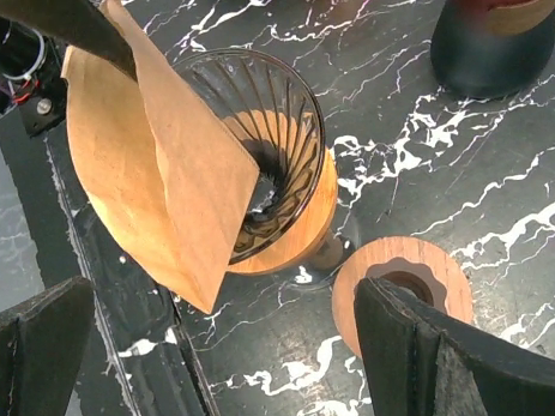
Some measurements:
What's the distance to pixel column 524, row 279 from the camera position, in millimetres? 354
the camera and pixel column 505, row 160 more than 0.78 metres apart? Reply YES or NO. NO.
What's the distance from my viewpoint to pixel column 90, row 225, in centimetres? 48
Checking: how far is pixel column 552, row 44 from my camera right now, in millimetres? 374
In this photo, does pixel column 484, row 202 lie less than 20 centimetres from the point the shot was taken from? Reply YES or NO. NO.
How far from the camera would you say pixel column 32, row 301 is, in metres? 0.11
